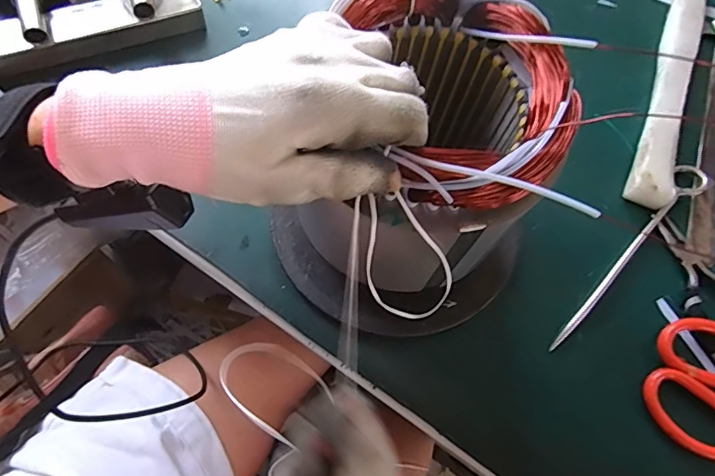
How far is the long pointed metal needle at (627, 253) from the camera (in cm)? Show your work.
Endpoints: (708, 177), (549, 347)
Actual span ≈ 19.0 cm
Apparent span = √((708 - 549)² + (347 - 177)²) = 233 px
Focal length ≈ 480 px
Depth = focal length × actual span / apparent span = 480 × 19.0 / 233 = 39.1 cm
